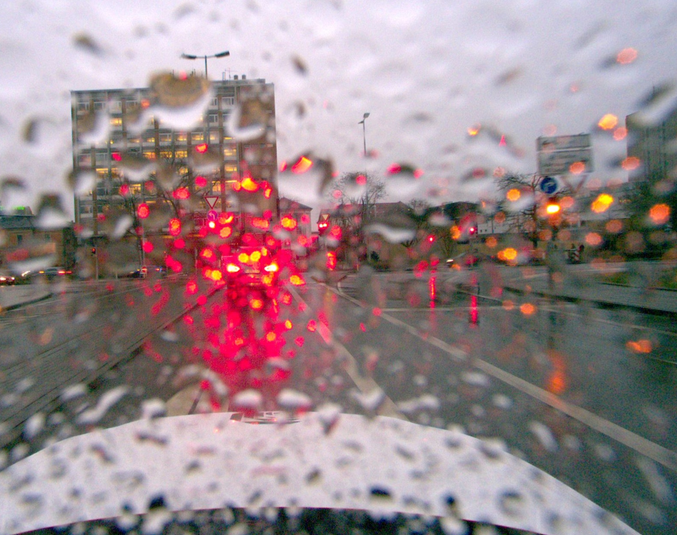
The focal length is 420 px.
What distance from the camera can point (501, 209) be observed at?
16.6m

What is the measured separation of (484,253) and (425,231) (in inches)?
1513

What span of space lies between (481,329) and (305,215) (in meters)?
14.8

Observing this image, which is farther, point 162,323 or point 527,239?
point 527,239

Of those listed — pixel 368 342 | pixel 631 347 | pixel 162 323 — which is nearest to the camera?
pixel 162 323

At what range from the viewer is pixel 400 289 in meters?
22.3

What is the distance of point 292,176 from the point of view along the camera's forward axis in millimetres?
25079

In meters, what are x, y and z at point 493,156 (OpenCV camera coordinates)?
(5.38, -3.99, 16.35)

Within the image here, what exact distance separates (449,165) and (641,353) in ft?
27.5

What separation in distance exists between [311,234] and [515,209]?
972 centimetres

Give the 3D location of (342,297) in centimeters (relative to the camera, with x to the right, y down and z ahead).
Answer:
(1, 151, 2245)

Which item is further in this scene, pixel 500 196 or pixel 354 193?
pixel 354 193

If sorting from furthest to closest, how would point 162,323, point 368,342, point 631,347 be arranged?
point 368,342, point 631,347, point 162,323

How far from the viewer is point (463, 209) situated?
16.8 meters

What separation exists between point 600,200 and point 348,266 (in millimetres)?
10795

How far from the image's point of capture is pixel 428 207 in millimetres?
54174

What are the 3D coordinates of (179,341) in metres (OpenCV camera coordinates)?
(-2.82, 1.28, 6.99)

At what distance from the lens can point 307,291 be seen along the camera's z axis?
22.4 m

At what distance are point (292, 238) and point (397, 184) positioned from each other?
5.99 meters

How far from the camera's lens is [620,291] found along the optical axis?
50.9 feet

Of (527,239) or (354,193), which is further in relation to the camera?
(354,193)

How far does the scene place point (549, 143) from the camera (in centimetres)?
1576

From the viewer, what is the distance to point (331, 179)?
25211 millimetres
